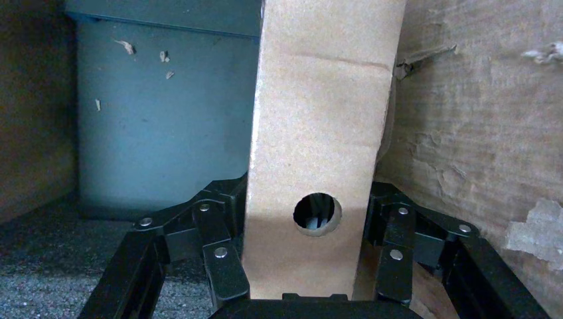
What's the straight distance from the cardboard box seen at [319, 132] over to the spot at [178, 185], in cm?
19.9
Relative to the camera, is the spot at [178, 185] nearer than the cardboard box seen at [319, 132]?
Nope.
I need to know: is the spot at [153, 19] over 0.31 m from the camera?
Nope.
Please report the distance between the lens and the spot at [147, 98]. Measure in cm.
25.8
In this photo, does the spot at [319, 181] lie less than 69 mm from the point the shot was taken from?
Nope.
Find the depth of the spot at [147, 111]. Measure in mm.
260
